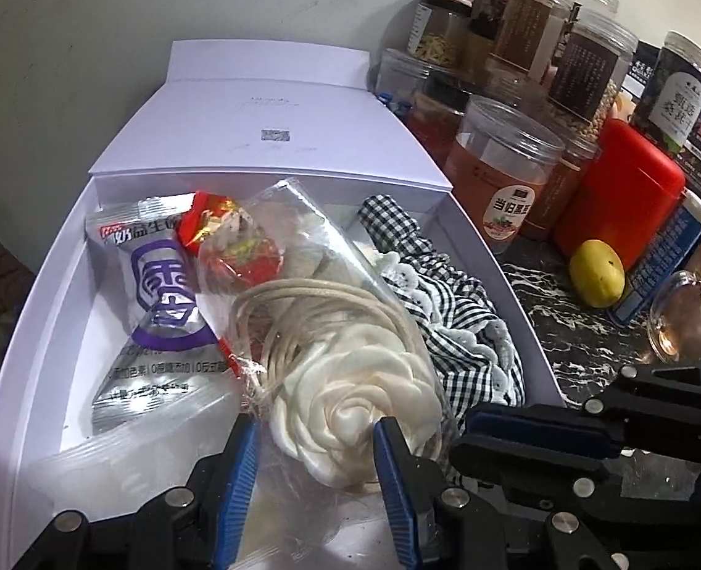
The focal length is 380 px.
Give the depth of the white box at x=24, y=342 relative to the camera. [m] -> 0.11 m
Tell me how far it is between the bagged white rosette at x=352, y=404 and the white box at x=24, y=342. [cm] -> 13 cm
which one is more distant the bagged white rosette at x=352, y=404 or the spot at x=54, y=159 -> the spot at x=54, y=159
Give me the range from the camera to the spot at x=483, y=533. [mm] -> 62 mm
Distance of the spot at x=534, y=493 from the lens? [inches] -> 4 in
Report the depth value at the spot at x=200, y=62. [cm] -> 34 cm
